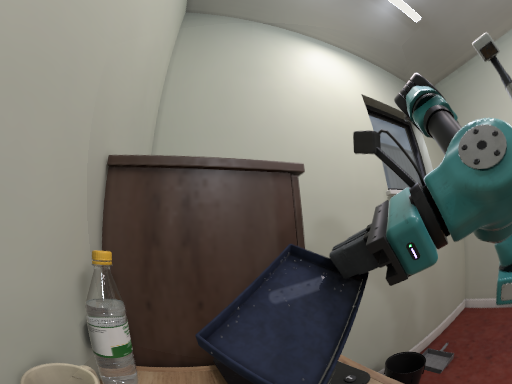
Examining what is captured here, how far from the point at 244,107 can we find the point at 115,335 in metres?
1.042

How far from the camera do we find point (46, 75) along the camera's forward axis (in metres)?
0.124

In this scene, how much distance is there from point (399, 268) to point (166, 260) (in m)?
0.354

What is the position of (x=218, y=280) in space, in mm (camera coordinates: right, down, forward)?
(-69, 163, 370)

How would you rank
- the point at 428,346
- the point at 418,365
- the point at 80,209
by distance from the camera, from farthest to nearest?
the point at 428,346 > the point at 418,365 > the point at 80,209

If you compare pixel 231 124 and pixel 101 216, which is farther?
pixel 231 124

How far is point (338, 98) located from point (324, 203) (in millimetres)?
764

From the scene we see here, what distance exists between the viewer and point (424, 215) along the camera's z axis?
144 millimetres

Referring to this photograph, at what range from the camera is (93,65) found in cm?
22.4

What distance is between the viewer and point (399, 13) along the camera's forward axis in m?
1.028

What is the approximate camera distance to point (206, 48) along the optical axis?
1.073 m

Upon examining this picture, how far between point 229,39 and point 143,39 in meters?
0.919

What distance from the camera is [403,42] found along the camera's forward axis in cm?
131.3

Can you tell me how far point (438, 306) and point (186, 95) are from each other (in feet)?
7.739

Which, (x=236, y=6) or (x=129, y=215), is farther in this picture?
(x=236, y=6)

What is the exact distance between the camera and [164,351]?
0.984 ft

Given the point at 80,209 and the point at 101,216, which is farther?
the point at 101,216

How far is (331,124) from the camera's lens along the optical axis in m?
1.187

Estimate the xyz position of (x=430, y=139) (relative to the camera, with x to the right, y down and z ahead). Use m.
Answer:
(1.789, -0.538, 1.658)

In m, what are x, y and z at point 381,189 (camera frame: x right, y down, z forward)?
(0.781, -0.016, 1.187)

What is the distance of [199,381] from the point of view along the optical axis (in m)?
0.239

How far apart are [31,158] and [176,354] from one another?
0.388m

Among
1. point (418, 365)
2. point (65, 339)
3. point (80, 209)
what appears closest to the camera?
point (65, 339)
